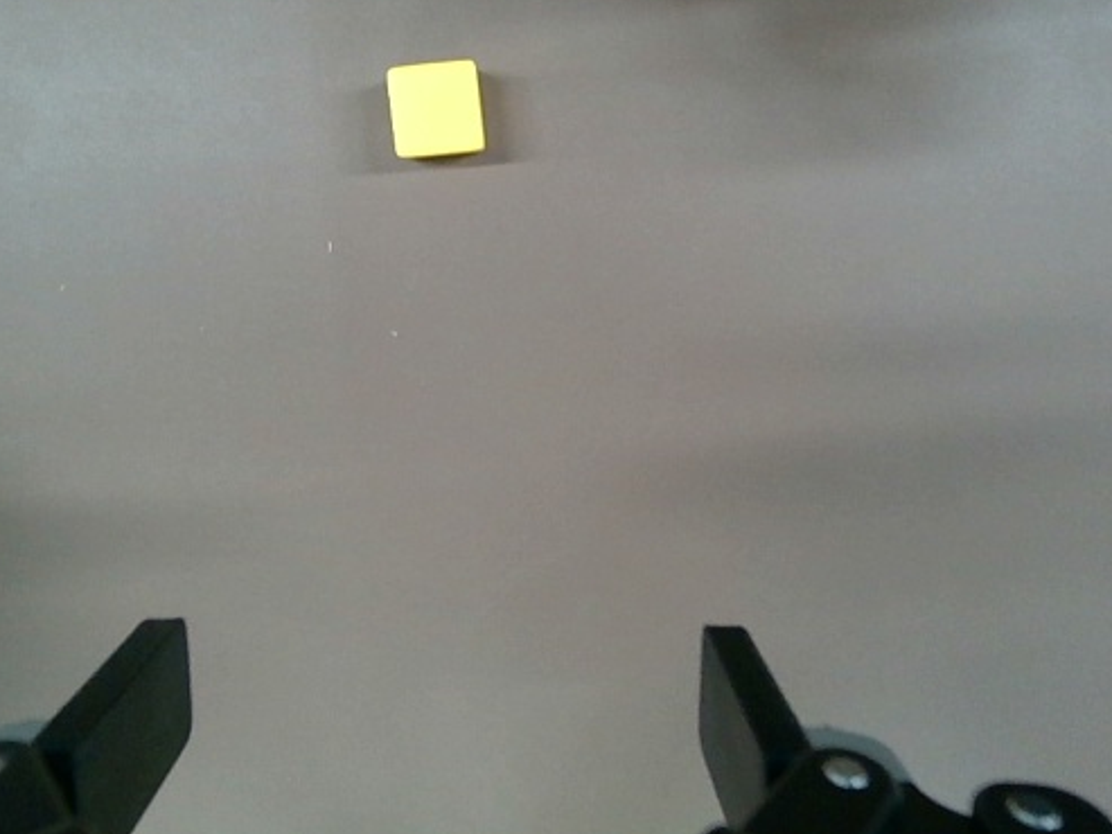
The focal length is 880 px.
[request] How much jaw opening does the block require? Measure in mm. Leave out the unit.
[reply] 50
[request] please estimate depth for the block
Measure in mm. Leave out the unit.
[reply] 487
